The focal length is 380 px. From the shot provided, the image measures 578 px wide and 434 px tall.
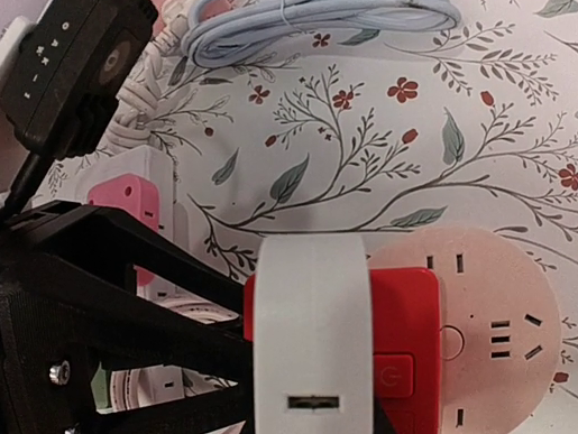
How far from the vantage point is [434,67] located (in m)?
0.197

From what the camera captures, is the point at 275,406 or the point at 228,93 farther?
the point at 228,93

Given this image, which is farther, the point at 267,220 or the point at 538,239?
the point at 267,220

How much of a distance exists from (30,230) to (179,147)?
0.169 metres

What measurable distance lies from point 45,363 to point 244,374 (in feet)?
0.170

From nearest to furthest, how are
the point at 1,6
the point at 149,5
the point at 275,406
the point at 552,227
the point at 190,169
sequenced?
the point at 275,406 < the point at 149,5 < the point at 552,227 < the point at 190,169 < the point at 1,6

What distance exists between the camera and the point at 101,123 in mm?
108

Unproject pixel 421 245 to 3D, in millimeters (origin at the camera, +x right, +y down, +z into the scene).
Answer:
(57, 12, 158)

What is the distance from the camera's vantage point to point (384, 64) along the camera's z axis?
0.688ft

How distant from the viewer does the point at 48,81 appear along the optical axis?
0.263ft

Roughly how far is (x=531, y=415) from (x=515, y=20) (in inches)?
8.67

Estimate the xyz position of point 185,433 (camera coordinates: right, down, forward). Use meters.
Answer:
(-0.030, 0.062, 0.096)

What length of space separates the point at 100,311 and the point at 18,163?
6.4 cm

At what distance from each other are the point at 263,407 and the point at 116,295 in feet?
0.157

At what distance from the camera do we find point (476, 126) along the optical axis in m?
0.182

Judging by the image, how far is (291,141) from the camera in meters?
0.224

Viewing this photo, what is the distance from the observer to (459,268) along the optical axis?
5.89 inches

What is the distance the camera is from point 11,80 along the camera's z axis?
0.079 m

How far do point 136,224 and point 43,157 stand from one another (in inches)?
1.92

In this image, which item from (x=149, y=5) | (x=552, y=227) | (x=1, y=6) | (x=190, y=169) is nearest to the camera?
(x=149, y=5)

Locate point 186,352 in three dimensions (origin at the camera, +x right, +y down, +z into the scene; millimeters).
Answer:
(-26, 35, 91)

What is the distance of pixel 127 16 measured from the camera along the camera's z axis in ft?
0.285

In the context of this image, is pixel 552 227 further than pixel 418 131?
No
